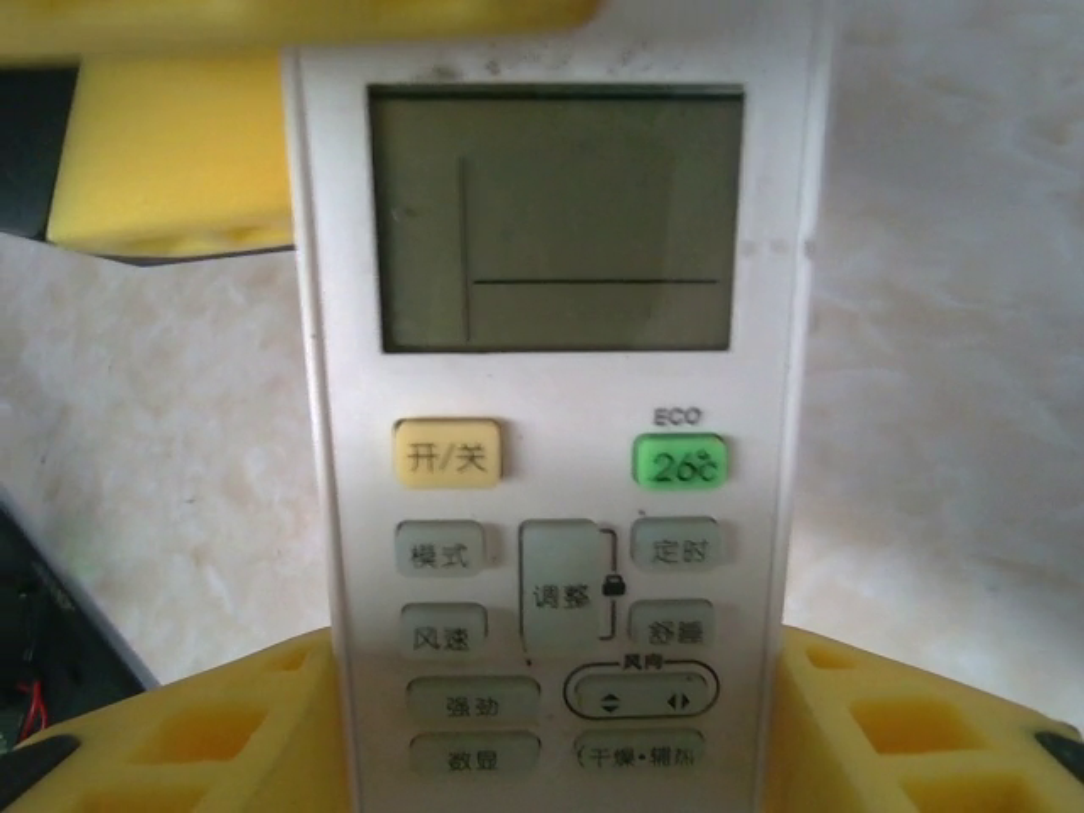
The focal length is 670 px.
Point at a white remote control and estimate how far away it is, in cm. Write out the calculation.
Pixel: (554, 229)
Edges: (314, 406), (796, 406)
Span in pixels = 796 − 314 = 482 px
Physical span ≈ 5.3 cm
Depth = focal length × physical span ÷ span in pixels = 670 × 5.3 ÷ 482 = 7.4 cm
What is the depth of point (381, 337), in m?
0.070
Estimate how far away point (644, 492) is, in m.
0.075
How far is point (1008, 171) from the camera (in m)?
0.220
